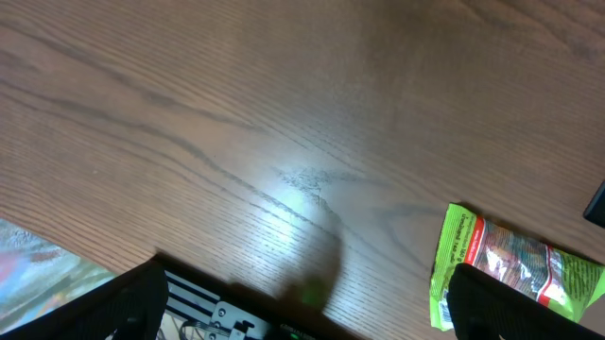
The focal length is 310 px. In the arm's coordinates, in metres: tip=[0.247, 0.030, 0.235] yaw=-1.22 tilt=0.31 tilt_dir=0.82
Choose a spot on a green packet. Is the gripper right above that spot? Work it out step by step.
Green packet: pixel (560, 279)
Going straight down, the gripper lands at: (335, 161)
Error right in the image ~ 0.219 m
Error up in the image ~ -0.100 m
Image right, in the arm's axes = (cos(yaw), sin(yaw)) = (cos(-1.22), sin(-1.22)) = (0.344, -0.939)
Image up, in the arm's axes = (-sin(yaw), cos(yaw)) = (0.939, 0.344)
Move = error right * image right + error up * image up = 0.219 * (0.344, -0.939) + (-0.100) * (0.939, 0.344) = (-0.019, -0.240) m
Target = tip + move = (0.247, 0.030) + (-0.019, -0.240) = (0.228, -0.210) m
Distance to move = sqrt((-0.019)**2 + (-0.240)**2) = 0.241 m
Lined up (within 0.02 m)? 0.241 >= 0.02, so no
